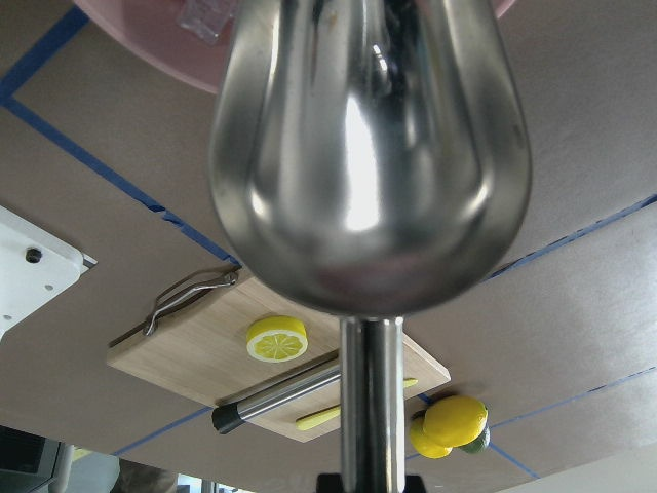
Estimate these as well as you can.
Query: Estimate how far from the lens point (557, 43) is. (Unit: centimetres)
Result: 30.7 cm
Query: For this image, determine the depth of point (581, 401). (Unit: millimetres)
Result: 759 mm
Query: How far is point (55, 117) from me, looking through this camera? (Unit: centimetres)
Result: 29.9 cm
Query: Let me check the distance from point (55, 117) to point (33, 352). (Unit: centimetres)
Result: 28.5 cm
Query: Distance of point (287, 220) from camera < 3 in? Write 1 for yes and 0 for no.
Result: 0
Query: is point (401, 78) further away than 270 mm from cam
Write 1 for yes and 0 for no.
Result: 0
